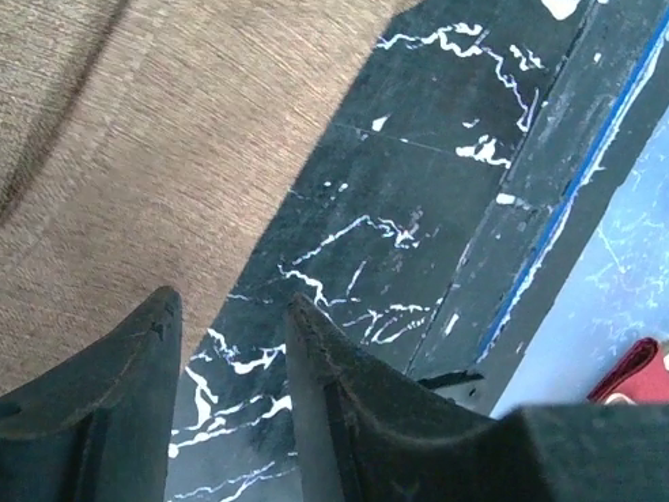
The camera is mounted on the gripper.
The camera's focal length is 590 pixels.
### In three-dimensional space, how far apart are the spot at column 169, row 433 and the spot at column 31, row 441? Use m. Digits only.
0.083

### In three-dimensional space, how far apart are the spot at column 291, row 253 and the spot at column 196, row 227? Use m. Digits only.
0.062

### In three-dimensional space, how far apart are the spot at column 163, row 169 and the spot at column 457, row 299? Use m. Digits only.
0.208

### Quick one: depth of the spot at column 196, row 227? Use m. Digits only.
0.162

### Check: the spot at column 31, row 441 nearer than 0.09 meters to camera? Return a boolean.
true

### Can you tell me whether the spot at column 457, row 299 or the spot at column 169, row 433 is closer to the camera?
spot at column 169, row 433

### Which has the larger distance to the camera, the spot at column 163, row 169 or the spot at column 291, row 253?
spot at column 291, row 253

### How far away does the spot at column 355, row 229 sit from the point where this was shot? Use m. Digits only.
0.235

